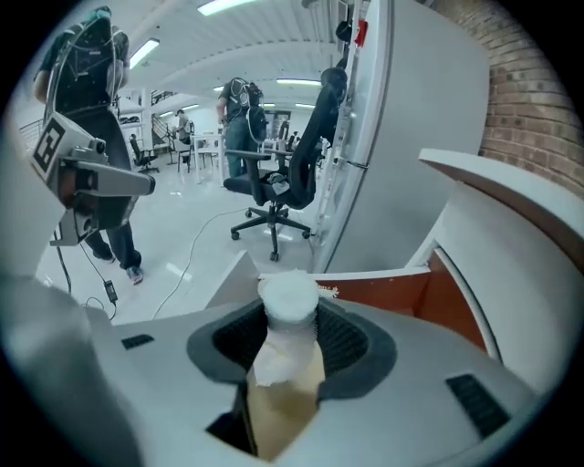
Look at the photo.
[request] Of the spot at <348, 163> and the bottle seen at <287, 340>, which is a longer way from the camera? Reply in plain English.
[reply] My answer is the spot at <348, 163>.
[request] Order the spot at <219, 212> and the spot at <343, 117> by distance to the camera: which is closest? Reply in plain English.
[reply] The nearer one is the spot at <343, 117>.
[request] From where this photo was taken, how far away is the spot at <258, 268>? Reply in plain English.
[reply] It's roughly 33.3 inches from the lens.
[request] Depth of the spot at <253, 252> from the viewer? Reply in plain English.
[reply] The camera is 37.7 inches from the spot at <253, 252>.
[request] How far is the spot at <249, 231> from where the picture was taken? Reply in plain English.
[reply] 45.2 inches.
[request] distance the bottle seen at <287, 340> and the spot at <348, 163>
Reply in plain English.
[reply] 22.2 inches or so.
